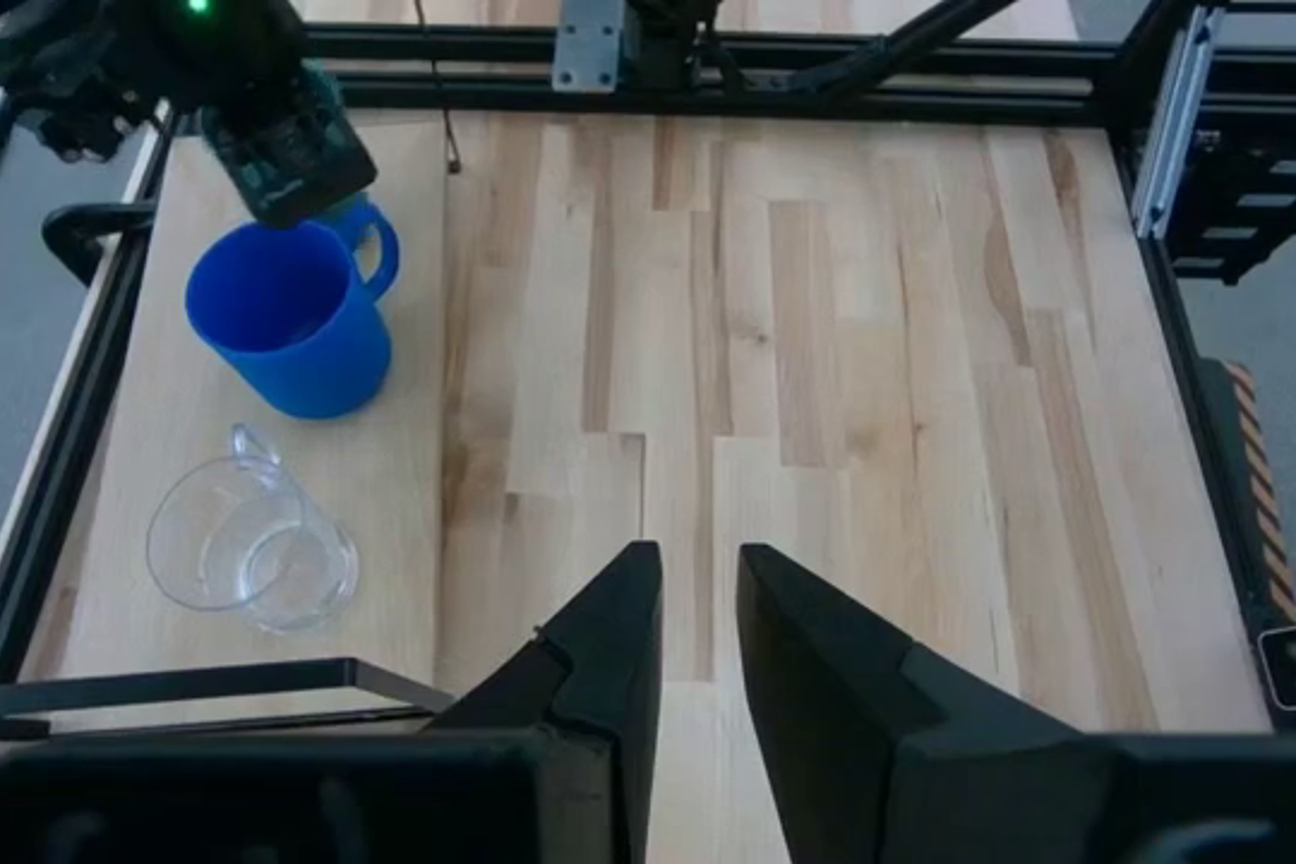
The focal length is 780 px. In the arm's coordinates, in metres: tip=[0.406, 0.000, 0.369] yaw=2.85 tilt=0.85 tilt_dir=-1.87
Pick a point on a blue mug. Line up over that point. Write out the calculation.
Blue mug: at (279, 296)
Going straight down, the gripper lands at: (648, 791)
Error right in the image ≈ -0.216 m
Error up in the image ≈ 0.257 m
Image right, in the arm's axes = (cos(yaw), sin(yaw)) = (cos(2.85), sin(2.85)) = (-0.958, 0.287)
Image up, in the arm's axes = (-sin(yaw), cos(yaw)) = (-0.287, -0.958)
Move = error right × image right + error up × image up = -0.216 × (-0.958, 0.287) + 0.257 × (-0.287, -0.958) = (0.133, -0.308) m
Goal = tip + move = (0.406, 0.000) + (0.133, -0.308) = (0.539, -0.308) m
Length of the move = √(0.133² + (-0.308)²) = 0.335 m
Lined up already (within 0.02 m)? 0.335 ≥ 0.02, so no
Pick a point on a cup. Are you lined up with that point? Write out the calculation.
Cup: at (248, 553)
Going straight down, the gripper lands at: (648, 791)
Error right in the image ≈ -0.224 m
Error up in the image ≈ 0.117 m
Image right, in the arm's axes = (cos(yaw), sin(yaw)) = (cos(2.85), sin(2.85)) = (-0.958, 0.287)
Image up, in the arm's axes = (-sin(yaw), cos(yaw)) = (-0.287, -0.958)
Move = error right × image right + error up × image up = -0.224 × (-0.958, 0.287) + 0.117 × (-0.287, -0.958) = (0.181, -0.176) m
Goal = tip + move = (0.406, 0.000) + (0.181, -0.176) = (0.587, -0.176) m
Length of the move = √(0.181² + (-0.176)²) = 0.252 m
Lined up (within 0.02 m)? 0.252 ≥ 0.02, so no
